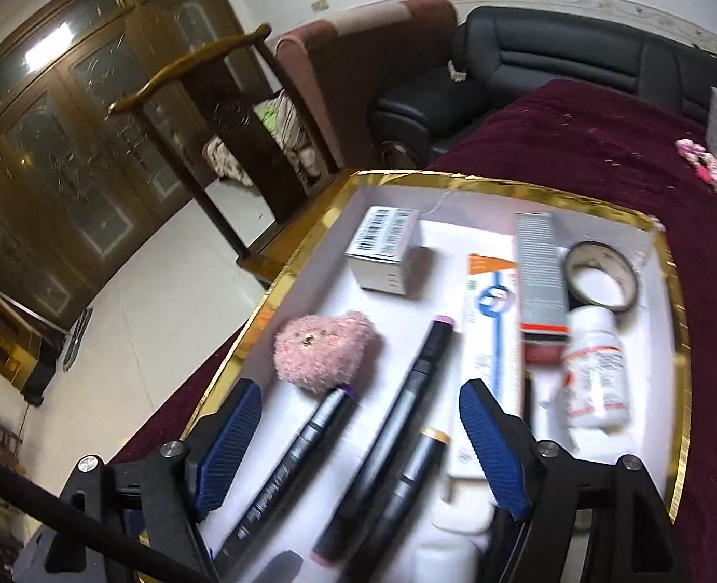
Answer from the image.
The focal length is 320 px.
(1) In terms of distance from the camera, by what margin does the surface at (493, 58) exceed the surface at (489, 554)? Answer in a sentence.
Solution: Relative to the camera, the surface at (493, 58) is deeper than the surface at (489, 554) by 89.9 centimetres.
(2) Camera distance of the surface at (288, 533)? Answer in a sentence.
Solution: The image puts the surface at (288, 533) at a depth of 12.5 centimetres.
(3) Please tell me the depth of the surface at (222, 252) as seen from the camera. Answer in a sentence.
Solution: Measured from the camera, the surface at (222, 252) is 171.8 centimetres away.
(4) Give the range difference of the surface at (246, 231) relative to the surface at (358, 390). Answer in a sentence.
Solution: From the camera, the surface at (246, 231) is more distant than the surface at (358, 390) by 159.7 centimetres.
